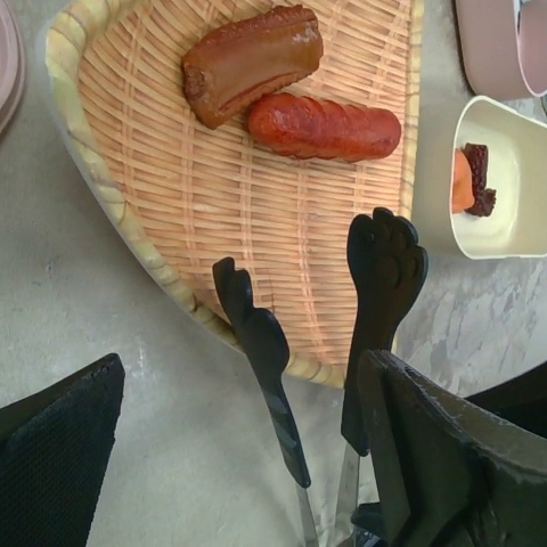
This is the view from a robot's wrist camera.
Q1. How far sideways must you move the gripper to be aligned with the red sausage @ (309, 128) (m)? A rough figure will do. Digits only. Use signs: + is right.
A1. +0.02

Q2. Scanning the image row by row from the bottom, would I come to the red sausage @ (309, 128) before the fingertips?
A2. no

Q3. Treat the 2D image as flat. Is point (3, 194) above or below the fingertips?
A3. above

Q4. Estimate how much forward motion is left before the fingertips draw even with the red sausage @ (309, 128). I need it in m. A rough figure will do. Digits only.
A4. 0.11

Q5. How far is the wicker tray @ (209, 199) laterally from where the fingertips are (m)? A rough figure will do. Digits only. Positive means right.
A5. -0.02

